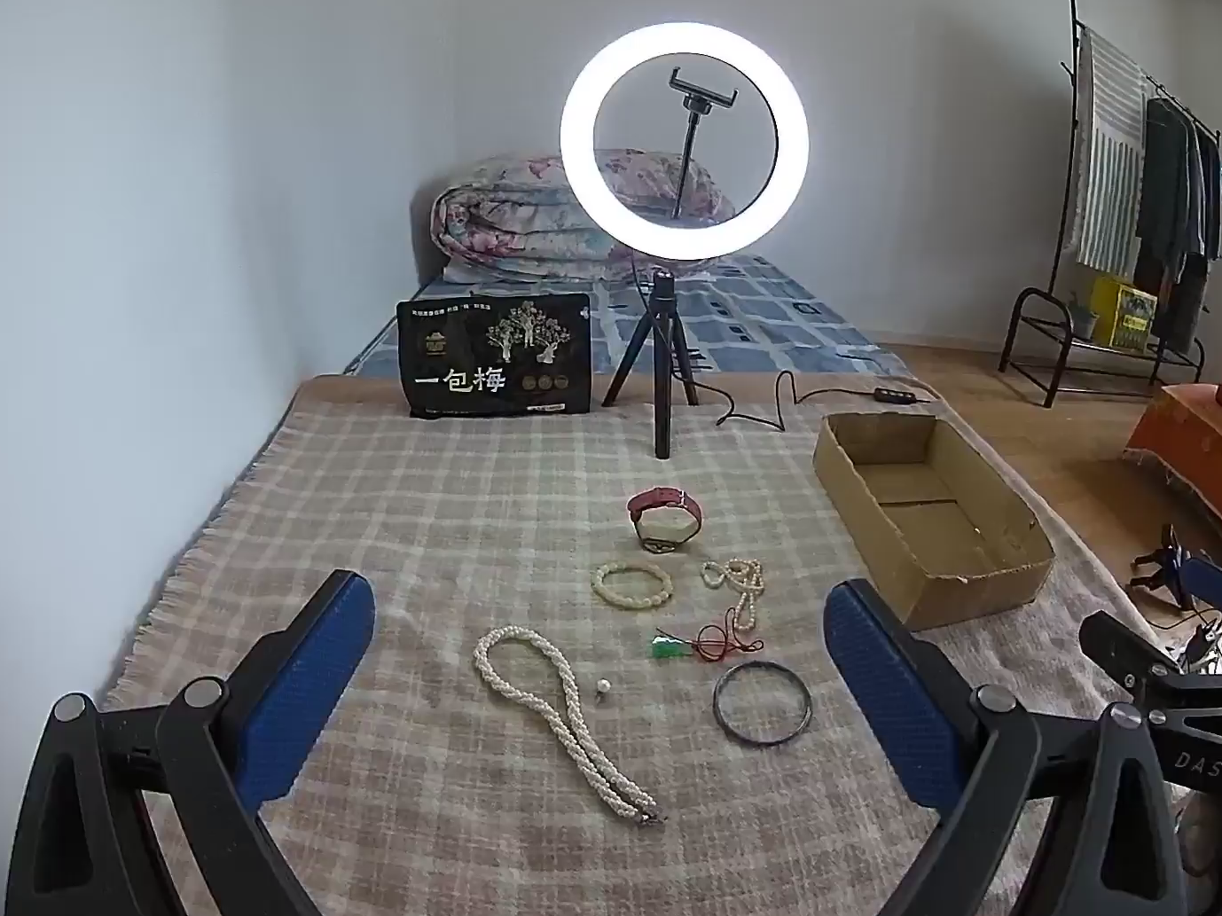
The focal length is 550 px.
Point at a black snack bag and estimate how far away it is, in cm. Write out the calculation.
Position in the image: (497, 357)
Edges: (398, 359), (591, 352)
Size in the image = √((591 − 398)² + (359 − 352)²) = 193 px
True size ≈ 23.1 cm
Distance from the camera = focal length × true size ÷ size in the image = 550 × 23.1 ÷ 193 = 65.8 cm
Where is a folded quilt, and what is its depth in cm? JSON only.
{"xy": [537, 220], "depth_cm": 121.4}
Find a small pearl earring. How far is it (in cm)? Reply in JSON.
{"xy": [604, 690], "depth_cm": 32.8}
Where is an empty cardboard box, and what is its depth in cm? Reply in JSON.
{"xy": [928, 512], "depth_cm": 48.0}
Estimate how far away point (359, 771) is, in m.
0.261
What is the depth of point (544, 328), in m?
0.630
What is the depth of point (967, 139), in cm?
148.5
